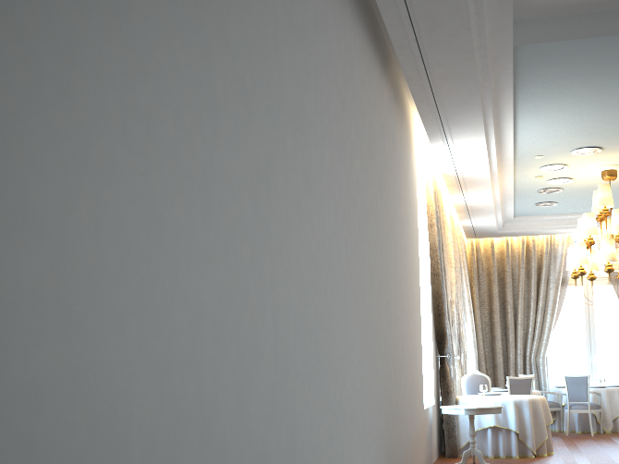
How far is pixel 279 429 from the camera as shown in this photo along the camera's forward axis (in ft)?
12.9

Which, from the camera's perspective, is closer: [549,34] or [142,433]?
[142,433]

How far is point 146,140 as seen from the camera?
2648mm

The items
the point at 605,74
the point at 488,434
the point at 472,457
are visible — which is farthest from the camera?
the point at 488,434

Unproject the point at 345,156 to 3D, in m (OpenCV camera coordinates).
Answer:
(0.26, -0.54, 5.91)

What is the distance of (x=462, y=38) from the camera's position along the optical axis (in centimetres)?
703

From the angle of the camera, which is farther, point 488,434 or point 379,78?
point 488,434

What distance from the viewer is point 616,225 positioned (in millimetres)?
12133

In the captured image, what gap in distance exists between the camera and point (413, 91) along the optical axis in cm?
836

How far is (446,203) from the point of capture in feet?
45.7

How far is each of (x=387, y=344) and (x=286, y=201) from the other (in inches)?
136

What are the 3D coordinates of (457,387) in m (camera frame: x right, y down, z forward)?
(2.57, 2.70, 14.07)

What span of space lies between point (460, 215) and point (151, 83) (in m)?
12.9

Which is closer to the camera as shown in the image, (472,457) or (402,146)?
(402,146)

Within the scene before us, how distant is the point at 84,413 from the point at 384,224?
5658 mm

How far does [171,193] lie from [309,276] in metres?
1.95

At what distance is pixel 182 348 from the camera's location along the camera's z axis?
2830mm

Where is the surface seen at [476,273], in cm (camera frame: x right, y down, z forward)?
(364, 90, 1784)

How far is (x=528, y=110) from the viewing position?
9858 mm

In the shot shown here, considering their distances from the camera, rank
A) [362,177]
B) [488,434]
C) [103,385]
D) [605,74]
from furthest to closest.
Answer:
1. [488,434]
2. [605,74]
3. [362,177]
4. [103,385]

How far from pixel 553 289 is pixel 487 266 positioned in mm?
1514

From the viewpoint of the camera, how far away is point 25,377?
1.92 metres

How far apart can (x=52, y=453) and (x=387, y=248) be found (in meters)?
5.91
